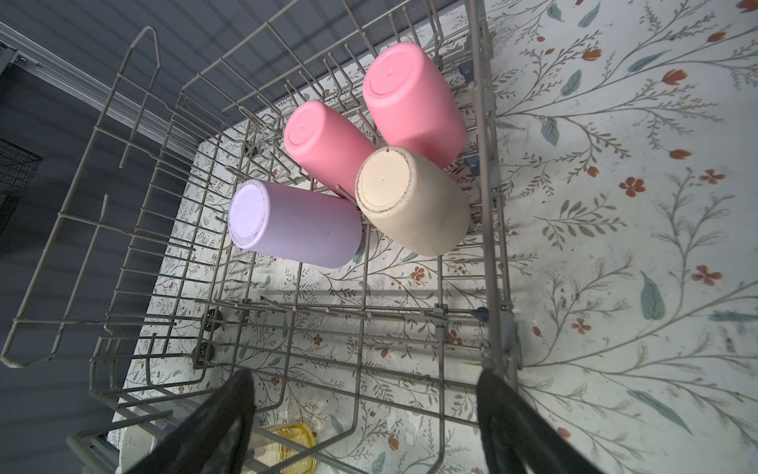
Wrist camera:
**Which way, right or left, should a helper shove the lilac cup at (290,222), as seen by the camera, so the gap between it and the gripper shrinks?**
right

**To pan the camera from the mug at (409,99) toward the lilac cup at (290,222), which way should it not turn, left or right?**
right

**Of the two sideways gaps around the dish rack at (219,323), is the gap to the left border the larger one?**
no

**To reach the dish rack at (219,323) from the image centre, should the gripper move towards or away from the image's left edge?**
towards

